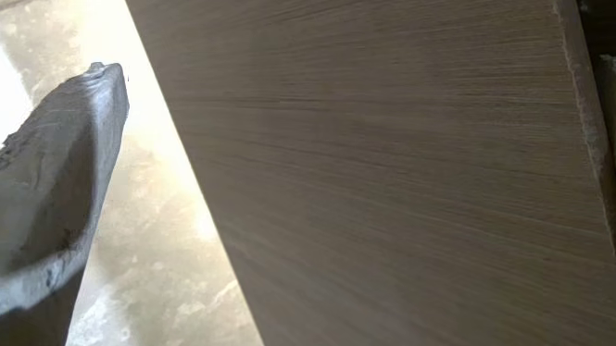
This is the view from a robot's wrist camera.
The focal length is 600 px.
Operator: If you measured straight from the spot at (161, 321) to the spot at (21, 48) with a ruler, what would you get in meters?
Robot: 0.230 m
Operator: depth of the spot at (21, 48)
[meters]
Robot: 0.403 m
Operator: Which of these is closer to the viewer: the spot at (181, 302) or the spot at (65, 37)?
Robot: the spot at (65, 37)
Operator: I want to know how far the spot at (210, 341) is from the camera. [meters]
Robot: 0.500 m
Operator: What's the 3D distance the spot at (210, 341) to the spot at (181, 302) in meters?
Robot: 0.044 m
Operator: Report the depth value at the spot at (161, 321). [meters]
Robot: 0.479 m
